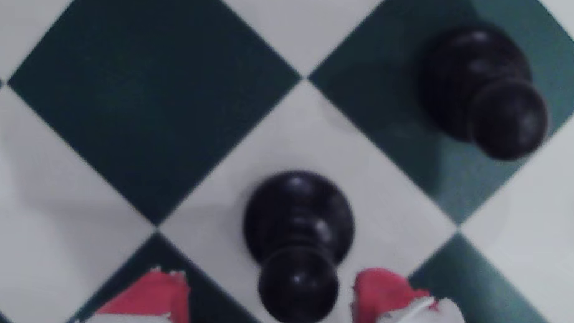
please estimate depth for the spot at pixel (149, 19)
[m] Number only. 0.125
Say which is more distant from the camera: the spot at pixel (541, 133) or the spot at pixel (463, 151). spot at pixel (463, 151)
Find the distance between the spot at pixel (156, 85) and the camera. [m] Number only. 0.128
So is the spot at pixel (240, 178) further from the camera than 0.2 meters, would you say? no
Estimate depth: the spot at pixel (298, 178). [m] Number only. 0.127
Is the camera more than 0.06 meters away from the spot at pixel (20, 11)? yes
